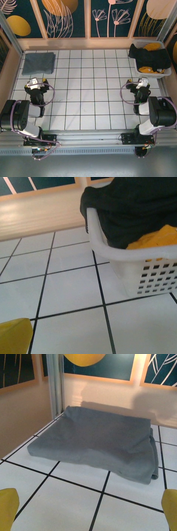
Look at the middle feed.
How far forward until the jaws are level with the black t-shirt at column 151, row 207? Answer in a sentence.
Along the tool axis, the black t-shirt at column 151, row 207 sits beyond the tool tip by 14.0 centimeters.
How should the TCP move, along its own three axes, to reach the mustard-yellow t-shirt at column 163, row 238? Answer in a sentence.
Relative to the jaws and in their own frame, the mustard-yellow t-shirt at column 163, row 238 is 6.5 centimeters right, 3.0 centimeters up and 9.6 centimeters forward.
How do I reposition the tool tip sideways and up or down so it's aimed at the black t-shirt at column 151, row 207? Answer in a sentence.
To aim the arm at the black t-shirt at column 151, row 207, jog it 6.2 centimeters right and 5.8 centimeters up.
